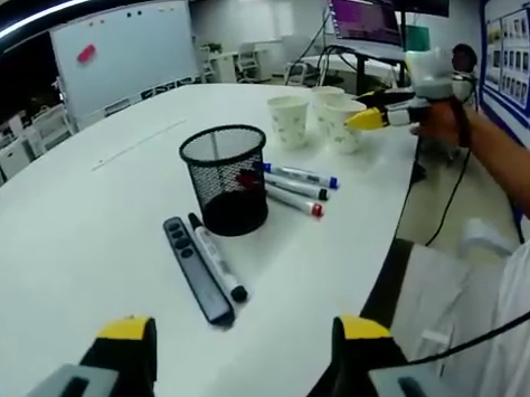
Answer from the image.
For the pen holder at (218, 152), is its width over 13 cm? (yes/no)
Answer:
no
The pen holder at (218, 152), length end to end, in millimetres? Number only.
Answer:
126
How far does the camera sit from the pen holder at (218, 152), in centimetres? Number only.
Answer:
27.8
